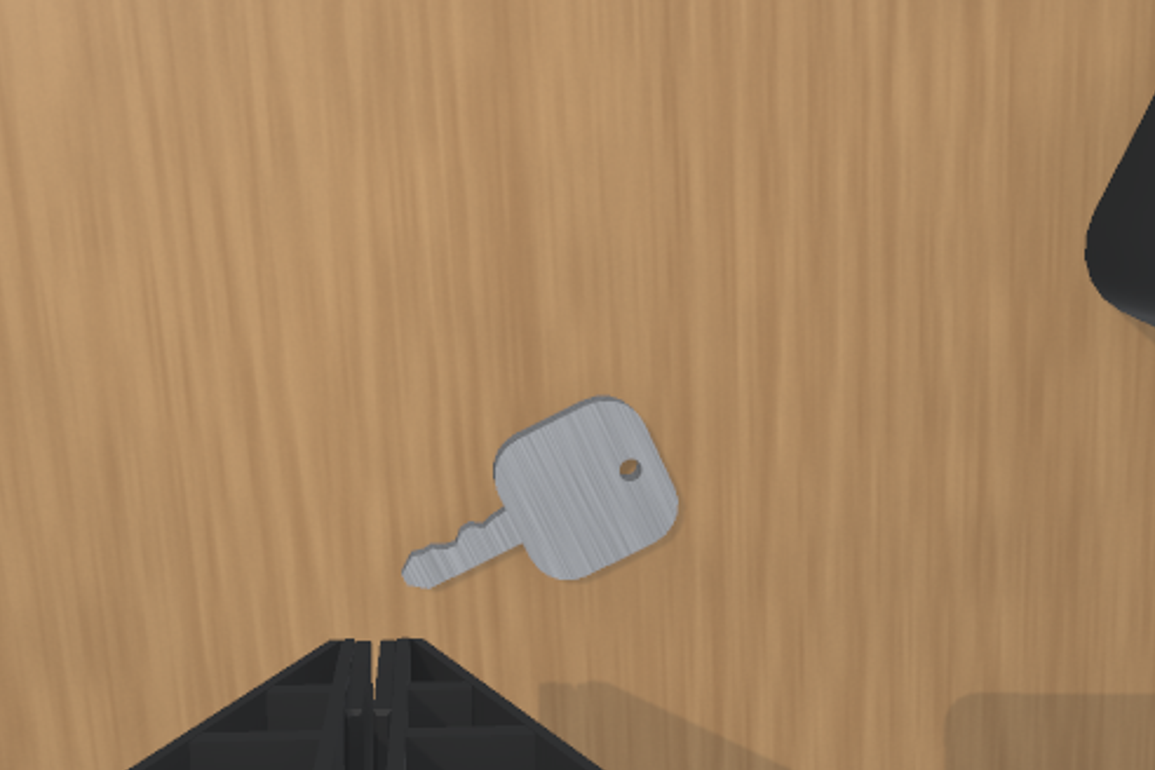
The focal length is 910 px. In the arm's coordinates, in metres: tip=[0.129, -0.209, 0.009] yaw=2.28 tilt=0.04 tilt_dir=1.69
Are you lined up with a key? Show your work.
Key: at (564, 498)
Spot straight below the gripper: (384, 535)
Gap right in the picture ≈ 0.031 m
Gap up in the picture ≈ 0.007 m
Picture right, in the arm's axes = (cos(yaw), sin(yaw)) = (cos(2.28), sin(2.28)) = (-0.651, 0.759)
Picture up, in the arm's axes = (-sin(yaw), cos(yaw)) = (-0.759, -0.651)
Move = gap right × picture right + gap up × picture up = 0.031 × (-0.651, 0.759) + 0.007 × (-0.759, -0.651) = (-0.025, 0.019) m
New position = tip + move = (0.129, -0.209) + (-0.025, 0.019) = (0.104, -0.190) m
Length of the move = √((-0.025)² + 0.019²) = 0.031 m
Lined up (within 0.02 m)? 0.031 ≥ 0.02, so no
